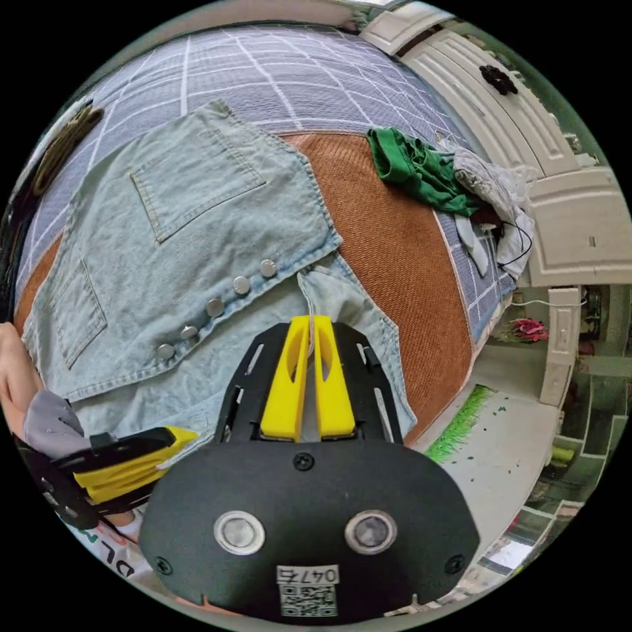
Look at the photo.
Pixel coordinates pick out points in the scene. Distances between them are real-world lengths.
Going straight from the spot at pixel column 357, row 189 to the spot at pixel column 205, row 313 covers 0.336 m.
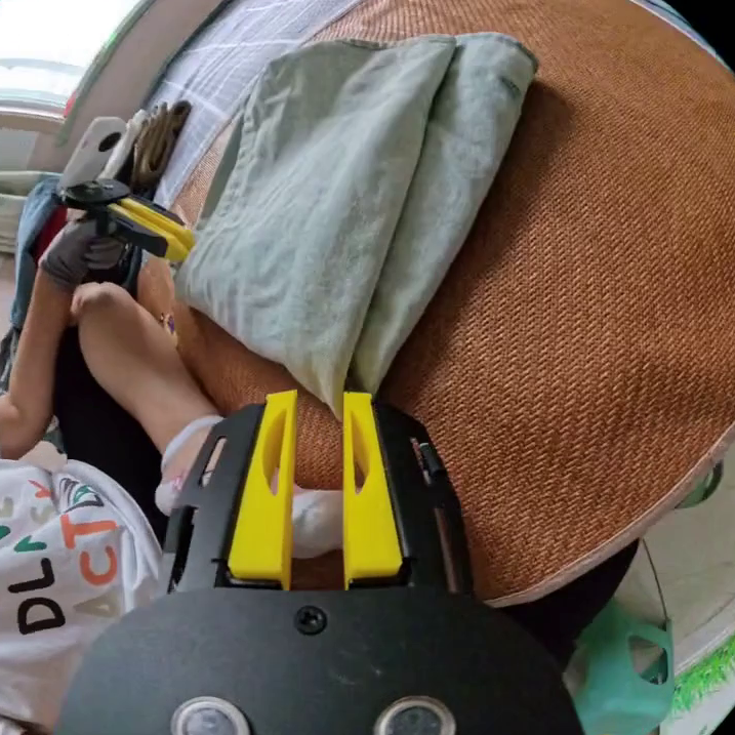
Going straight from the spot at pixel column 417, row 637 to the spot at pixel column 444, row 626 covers 0.006 m.
